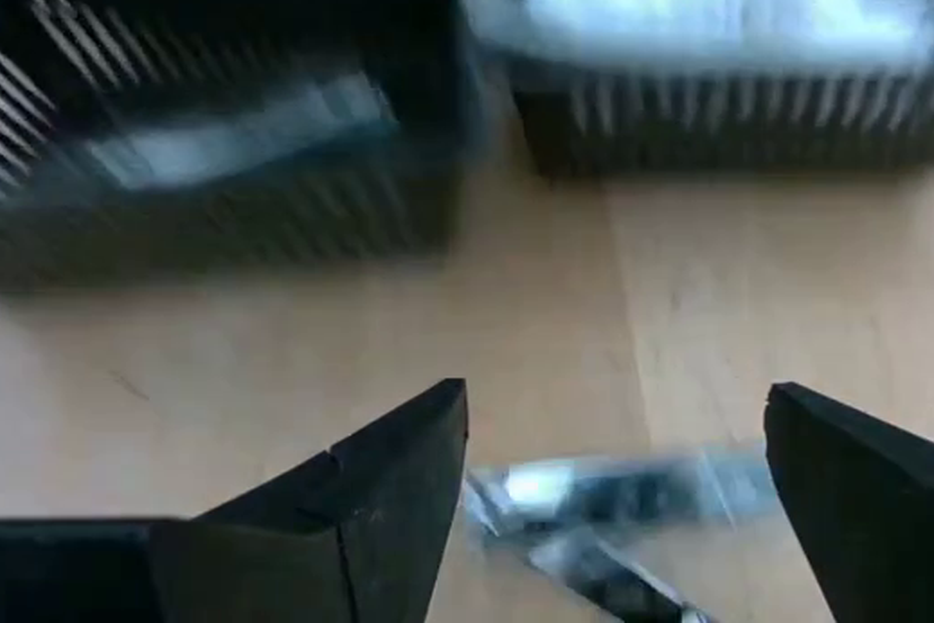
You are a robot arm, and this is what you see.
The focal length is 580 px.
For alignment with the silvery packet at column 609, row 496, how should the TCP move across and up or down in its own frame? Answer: 0.2 centimeters right, 3.4 centimeters down.
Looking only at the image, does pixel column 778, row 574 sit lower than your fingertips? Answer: Yes.
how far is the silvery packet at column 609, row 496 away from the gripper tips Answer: 3.7 centimeters.
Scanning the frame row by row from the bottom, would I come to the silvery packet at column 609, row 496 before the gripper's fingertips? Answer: Yes.
